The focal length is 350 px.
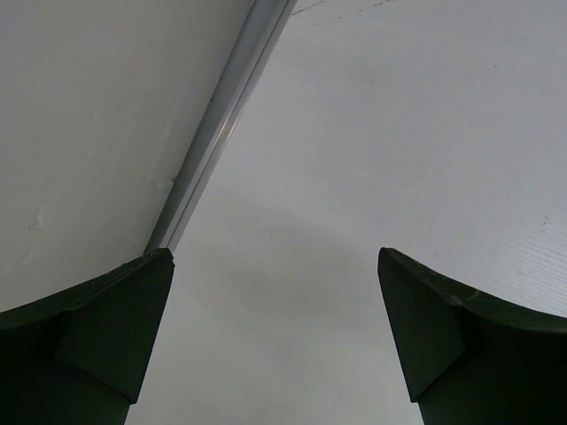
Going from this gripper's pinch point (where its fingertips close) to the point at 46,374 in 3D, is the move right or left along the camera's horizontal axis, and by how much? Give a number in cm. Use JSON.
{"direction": "left", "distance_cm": 4.6}

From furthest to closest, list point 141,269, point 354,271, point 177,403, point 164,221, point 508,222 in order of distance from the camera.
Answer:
point 164,221
point 177,403
point 354,271
point 508,222
point 141,269

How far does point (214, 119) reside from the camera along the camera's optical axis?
0.485 m

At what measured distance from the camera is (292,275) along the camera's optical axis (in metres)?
0.338

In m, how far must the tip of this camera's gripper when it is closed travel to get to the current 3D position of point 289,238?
0.196

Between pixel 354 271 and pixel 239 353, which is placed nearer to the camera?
pixel 354 271

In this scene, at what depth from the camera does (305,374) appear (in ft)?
1.041

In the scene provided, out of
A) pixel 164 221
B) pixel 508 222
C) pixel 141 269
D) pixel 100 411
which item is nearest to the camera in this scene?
pixel 100 411

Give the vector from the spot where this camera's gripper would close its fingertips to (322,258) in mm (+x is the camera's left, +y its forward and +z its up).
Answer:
(-41, 178, -22)

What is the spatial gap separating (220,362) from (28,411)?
0.997ft

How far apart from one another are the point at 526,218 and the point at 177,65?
1.296 ft

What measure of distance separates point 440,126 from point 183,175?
0.335 metres

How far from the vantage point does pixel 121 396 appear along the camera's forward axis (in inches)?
4.21

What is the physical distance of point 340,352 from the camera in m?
0.307

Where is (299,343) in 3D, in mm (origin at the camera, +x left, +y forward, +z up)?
(-13, 324, -118)

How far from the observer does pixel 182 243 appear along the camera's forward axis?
0.400m

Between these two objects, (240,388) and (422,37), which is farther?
(240,388)

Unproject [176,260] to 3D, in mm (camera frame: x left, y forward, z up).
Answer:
(126, 400, -50)

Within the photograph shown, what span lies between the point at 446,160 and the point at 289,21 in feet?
0.770

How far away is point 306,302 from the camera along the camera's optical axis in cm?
32.7

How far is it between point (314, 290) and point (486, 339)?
10.28 inches

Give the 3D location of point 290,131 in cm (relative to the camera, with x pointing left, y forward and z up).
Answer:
(-0.4, 36.4, 9.0)

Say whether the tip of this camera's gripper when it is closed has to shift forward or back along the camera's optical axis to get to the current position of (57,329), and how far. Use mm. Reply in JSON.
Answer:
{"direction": "back", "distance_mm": 72}

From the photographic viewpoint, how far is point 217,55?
0.464 m

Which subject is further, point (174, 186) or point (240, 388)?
point (174, 186)

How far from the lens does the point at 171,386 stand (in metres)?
0.376

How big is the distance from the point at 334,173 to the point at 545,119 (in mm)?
174
